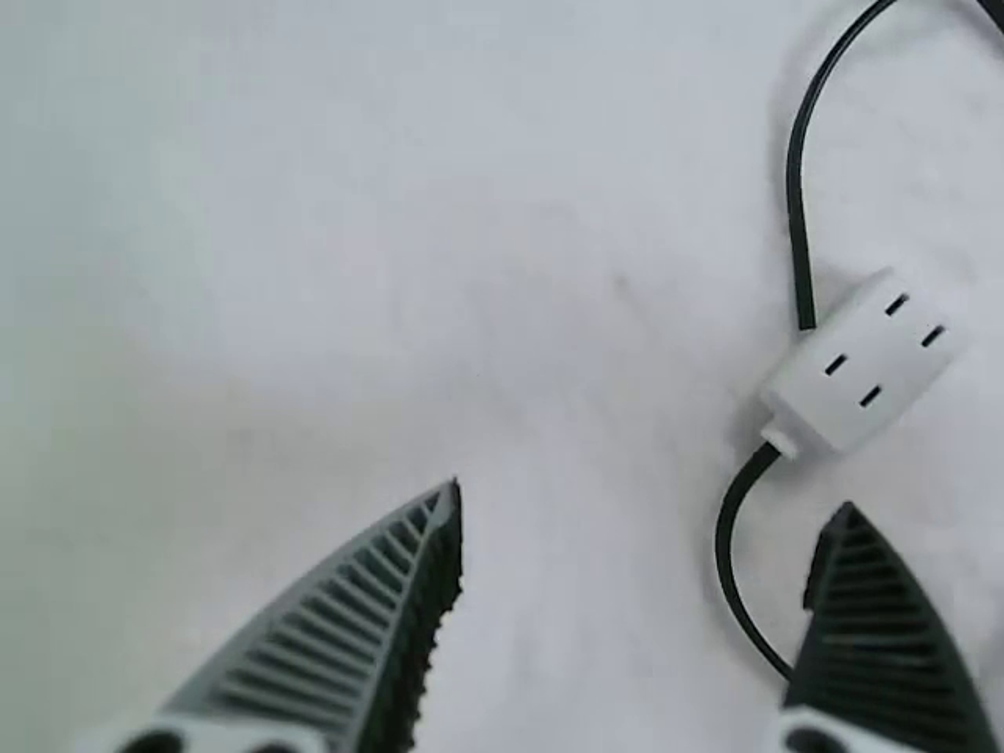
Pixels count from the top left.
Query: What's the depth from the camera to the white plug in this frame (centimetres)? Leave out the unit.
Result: 20.0
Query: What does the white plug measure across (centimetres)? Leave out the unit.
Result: 3.2
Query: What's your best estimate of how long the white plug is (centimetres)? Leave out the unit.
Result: 5.7
